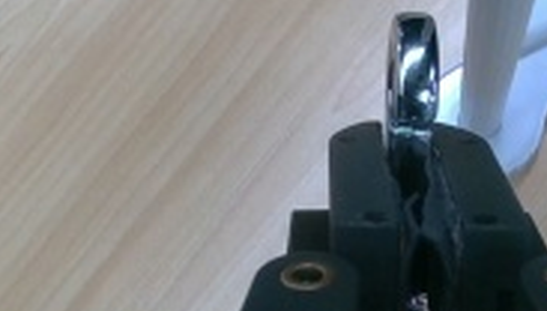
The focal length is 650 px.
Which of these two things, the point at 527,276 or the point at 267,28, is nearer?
the point at 527,276

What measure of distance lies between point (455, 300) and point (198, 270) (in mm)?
246

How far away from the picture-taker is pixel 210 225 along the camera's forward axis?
12.74 inches

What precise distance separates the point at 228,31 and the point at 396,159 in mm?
253

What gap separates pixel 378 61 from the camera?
32.8 cm

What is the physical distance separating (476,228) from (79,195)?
29.1 centimetres

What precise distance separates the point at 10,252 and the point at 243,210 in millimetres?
121

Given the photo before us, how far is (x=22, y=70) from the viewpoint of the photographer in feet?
1.23

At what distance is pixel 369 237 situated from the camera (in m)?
0.09

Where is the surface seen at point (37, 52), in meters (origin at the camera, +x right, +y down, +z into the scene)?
(-0.126, -0.055, 0.375)

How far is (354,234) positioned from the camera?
0.09 metres

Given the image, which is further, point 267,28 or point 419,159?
point 267,28

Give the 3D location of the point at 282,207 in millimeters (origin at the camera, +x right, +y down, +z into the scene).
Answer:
(5, 26, 317)

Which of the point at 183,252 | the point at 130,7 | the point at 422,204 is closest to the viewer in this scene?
the point at 422,204

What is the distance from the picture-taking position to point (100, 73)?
36.3 centimetres

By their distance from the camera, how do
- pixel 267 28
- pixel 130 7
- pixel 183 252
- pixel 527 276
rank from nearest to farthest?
pixel 527 276 → pixel 183 252 → pixel 267 28 → pixel 130 7

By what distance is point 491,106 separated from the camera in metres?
0.25

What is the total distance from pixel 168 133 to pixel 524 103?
0.581ft

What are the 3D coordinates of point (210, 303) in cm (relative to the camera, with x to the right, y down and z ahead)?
(-2.9, 7.1, 31.2)

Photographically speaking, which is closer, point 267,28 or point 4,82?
point 267,28

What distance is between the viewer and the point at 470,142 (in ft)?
0.37

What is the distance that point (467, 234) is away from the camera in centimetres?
8.1

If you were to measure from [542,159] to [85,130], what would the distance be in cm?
23.2
